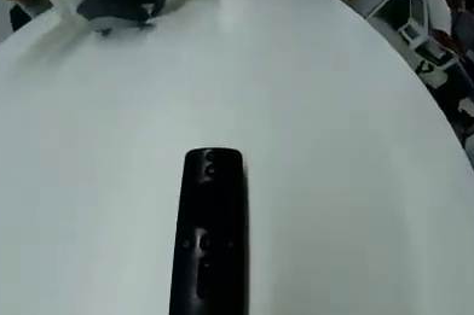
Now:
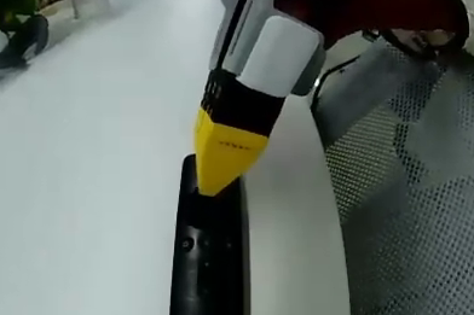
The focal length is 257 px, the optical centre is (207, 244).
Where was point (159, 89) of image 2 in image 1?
[374, 101]
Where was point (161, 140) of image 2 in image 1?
[408, 157]
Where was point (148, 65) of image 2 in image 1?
[341, 68]
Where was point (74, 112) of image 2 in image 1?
[304, 97]
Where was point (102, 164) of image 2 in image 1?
[378, 169]
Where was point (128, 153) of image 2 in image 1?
[393, 164]
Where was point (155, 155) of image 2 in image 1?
[411, 170]
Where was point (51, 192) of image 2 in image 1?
[342, 186]
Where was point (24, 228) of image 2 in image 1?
[327, 224]
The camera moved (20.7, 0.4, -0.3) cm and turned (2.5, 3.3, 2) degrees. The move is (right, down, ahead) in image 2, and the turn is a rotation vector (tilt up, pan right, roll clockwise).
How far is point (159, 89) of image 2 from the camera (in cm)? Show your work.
In image 1: (374, 101)
Lens distortion: too large to triangulate
Depth by eye ≈ 21.6 cm
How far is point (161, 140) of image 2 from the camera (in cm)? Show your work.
In image 1: (408, 157)
Lens distortion: too large to triangulate
Depth by eye ≈ 18.8 cm
